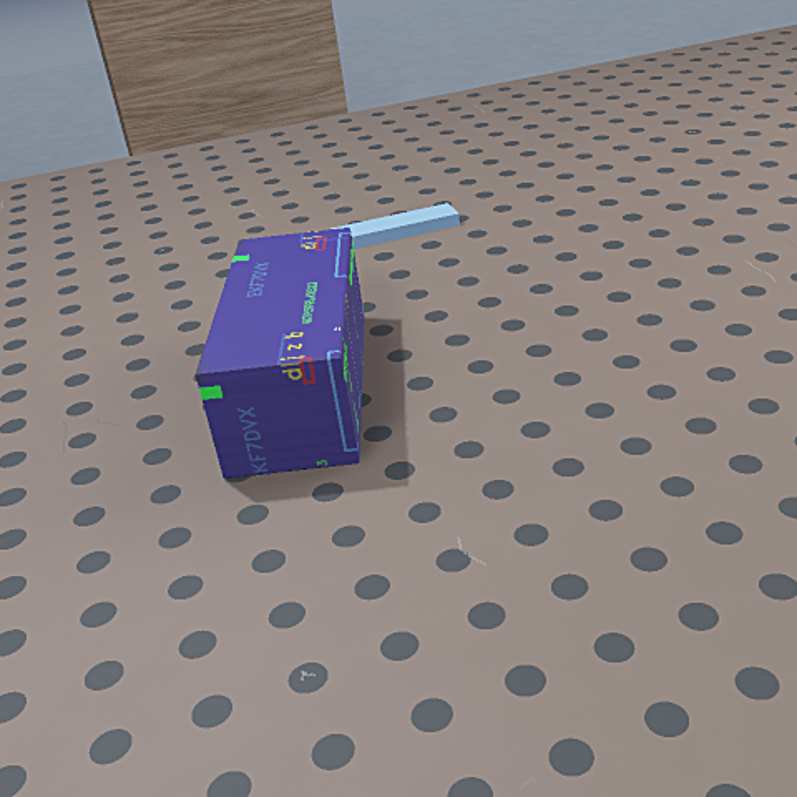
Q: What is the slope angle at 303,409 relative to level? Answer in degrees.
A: Approximately 90 degrees.
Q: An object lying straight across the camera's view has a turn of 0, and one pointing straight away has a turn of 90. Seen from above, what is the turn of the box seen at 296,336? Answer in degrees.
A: Approximately 89 degrees.
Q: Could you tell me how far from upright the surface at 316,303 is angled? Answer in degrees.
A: Approximately 90 degrees.
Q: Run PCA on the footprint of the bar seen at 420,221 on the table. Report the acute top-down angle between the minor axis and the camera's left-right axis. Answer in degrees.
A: Approximately 78 degrees.
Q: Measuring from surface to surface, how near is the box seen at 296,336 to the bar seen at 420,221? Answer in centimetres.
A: Approximately 8.1 centimetres.
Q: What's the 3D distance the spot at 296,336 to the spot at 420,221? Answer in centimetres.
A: Approximately 20.3 centimetres.
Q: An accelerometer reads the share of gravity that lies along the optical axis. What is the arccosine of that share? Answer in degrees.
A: Approximately 59 degrees.
